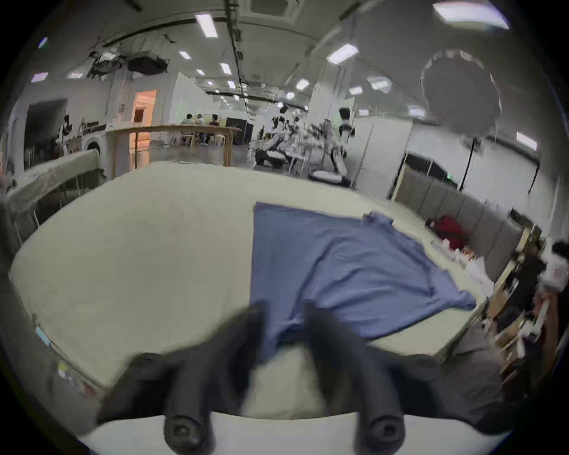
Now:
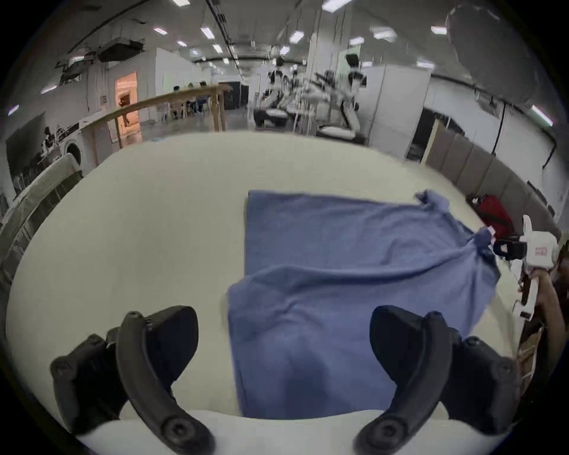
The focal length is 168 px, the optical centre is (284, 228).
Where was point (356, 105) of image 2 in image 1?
[345, 153]
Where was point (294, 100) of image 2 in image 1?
[292, 144]
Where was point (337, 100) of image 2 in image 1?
[328, 148]
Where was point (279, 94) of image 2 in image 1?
[280, 138]
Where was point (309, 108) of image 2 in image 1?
[305, 153]
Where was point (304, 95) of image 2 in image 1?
[301, 141]
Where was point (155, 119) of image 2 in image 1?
[164, 141]
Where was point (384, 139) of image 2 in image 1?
[368, 184]
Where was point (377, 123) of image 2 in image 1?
[363, 169]
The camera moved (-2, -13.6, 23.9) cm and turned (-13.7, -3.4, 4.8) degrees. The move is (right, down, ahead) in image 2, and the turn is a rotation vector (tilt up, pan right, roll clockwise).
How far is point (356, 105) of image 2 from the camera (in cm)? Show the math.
In image 1: (345, 153)
Lens distortion: too large to triangulate
Depth ≈ 186.9 cm
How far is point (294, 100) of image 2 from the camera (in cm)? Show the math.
In image 1: (292, 144)
Lens distortion: too large to triangulate
Depth ≈ 368.7 cm
